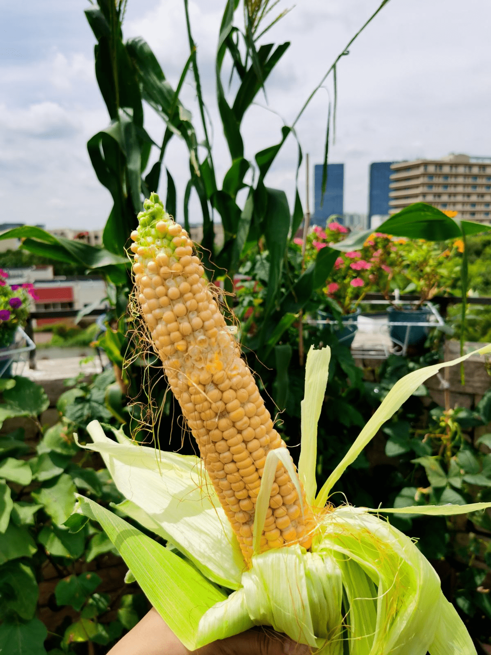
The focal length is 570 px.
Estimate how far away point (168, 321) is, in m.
0.642
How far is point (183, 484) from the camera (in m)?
0.749
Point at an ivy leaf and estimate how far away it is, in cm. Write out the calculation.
Location: (57, 498)
Edge pixels: (54, 521), (61, 475)
Apparent span = √((61 - 54)² + (521 - 475)²) = 47 px
True span ≈ 9.0 cm
Depth = focal length · true span / apparent span = 570 · 9.0 / 47 = 109.1 cm
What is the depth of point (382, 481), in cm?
145.9
